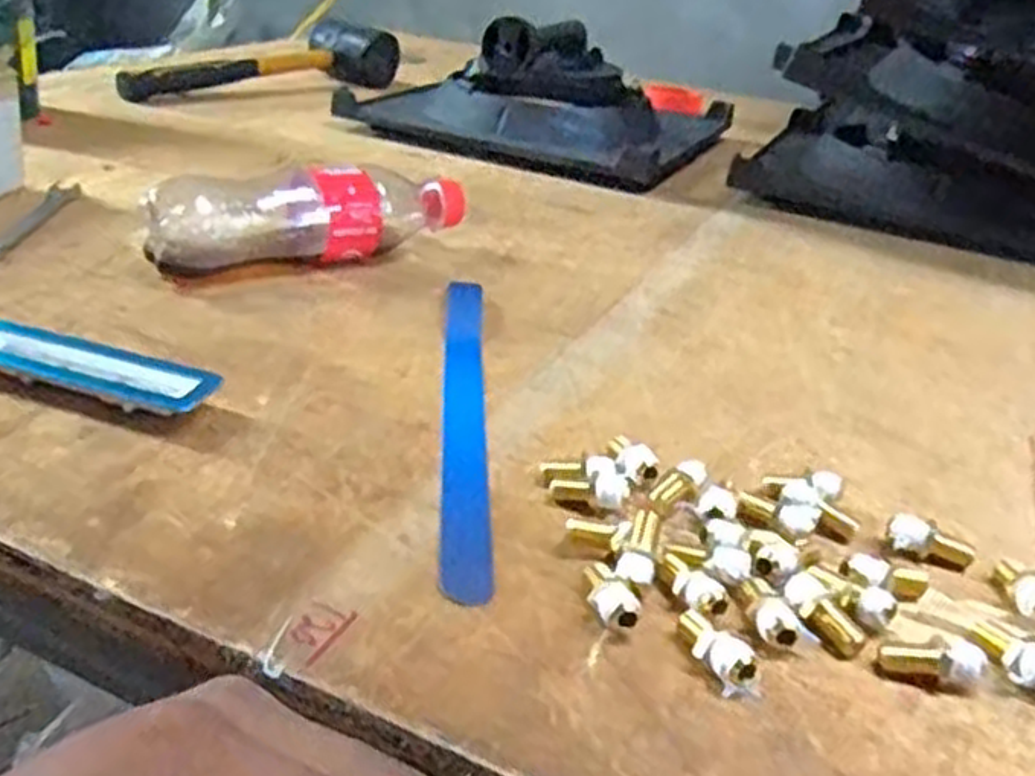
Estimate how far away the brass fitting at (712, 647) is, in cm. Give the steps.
Opposite edges: (684, 611), (753, 686)
Real span ≈ 3.0 cm
Apparent span = √((753 − 684)² + (686 − 611)²) = 102 px
Focal length ≈ 1000 px
Distance = focal length × real span / apparent span = 1000 × 3.0 / 102 = 29.4 cm
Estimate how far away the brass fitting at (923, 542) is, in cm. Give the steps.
Opposite edges: (884, 528), (975, 558)
Real span ≈ 3.4 cm
Apparent span = √((975 − 884)² + (558 − 528)²) = 96 px
Distance = focal length × real span / apparent span = 1000 × 3.4 / 96 = 35.4 cm
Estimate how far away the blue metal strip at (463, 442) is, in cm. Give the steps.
Opposite edges: (467, 282), (465, 605)
Real span ≈ 13.9 cm
Apparent span = √((467 − 465)² + (605 − 282)²) = 323 px
Distance = focal length × real span / apparent span = 1000 × 13.9 / 323 = 43.0 cm
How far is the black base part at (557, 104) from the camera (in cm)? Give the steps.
Opposite edges: (340, 89), (687, 162)
Real span ≈ 31.5 cm
Apparent span = √((687 − 340)² + (162 − 89)²) = 355 px
Distance = focal length × real span / apparent span = 1000 × 31.5 / 355 = 88.7 cm
